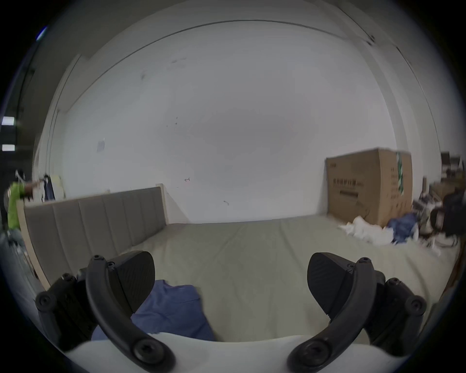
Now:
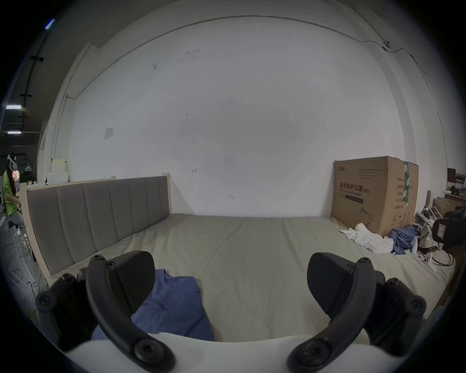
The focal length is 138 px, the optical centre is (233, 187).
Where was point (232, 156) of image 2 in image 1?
[224, 162]
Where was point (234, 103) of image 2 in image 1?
[222, 109]
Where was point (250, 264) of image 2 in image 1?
[248, 269]
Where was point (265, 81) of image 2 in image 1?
[251, 85]
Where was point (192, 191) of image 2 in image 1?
[187, 200]
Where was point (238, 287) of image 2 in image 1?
[238, 292]
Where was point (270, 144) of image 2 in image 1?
[261, 147]
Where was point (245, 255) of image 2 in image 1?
[243, 259]
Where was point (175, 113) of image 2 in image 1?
[165, 123]
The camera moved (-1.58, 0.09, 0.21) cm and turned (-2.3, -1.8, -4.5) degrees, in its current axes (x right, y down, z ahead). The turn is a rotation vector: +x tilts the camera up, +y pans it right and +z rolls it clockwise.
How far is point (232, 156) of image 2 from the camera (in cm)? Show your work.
Same point in image 1: (224, 162)
Lens distortion: small
Without the rotation = (224, 162) rotated by (2.3, 1.8, 4.5) degrees = (231, 156)
Shift in x = 231 - 232 = -1 px, too small to triangulate
Depth: about 113.6 cm
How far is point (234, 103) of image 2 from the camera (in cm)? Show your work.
Same point in image 1: (222, 109)
Lens distortion: too large to triangulate
Depth: about 108.2 cm
